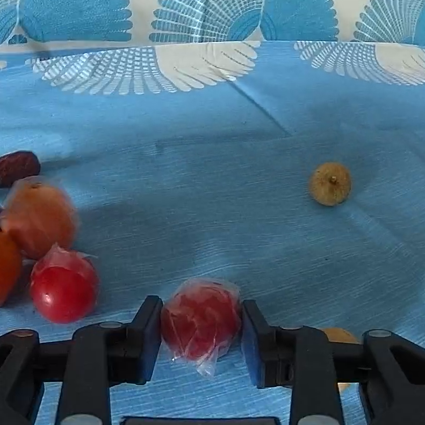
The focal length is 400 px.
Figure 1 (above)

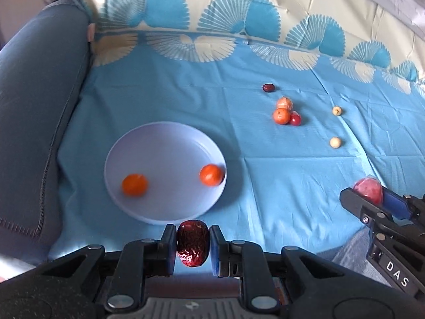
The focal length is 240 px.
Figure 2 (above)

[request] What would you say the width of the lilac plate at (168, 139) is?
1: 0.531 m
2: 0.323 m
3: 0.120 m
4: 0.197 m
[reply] 4
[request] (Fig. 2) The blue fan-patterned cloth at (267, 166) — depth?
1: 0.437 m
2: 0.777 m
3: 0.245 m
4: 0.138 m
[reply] 1
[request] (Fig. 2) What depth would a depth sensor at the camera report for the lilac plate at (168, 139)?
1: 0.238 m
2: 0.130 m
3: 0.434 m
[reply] 3
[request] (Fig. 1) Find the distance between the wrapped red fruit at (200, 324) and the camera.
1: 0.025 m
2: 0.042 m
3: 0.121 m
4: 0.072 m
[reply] 3
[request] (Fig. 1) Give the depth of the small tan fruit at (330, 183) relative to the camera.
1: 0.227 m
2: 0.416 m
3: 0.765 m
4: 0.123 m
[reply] 1
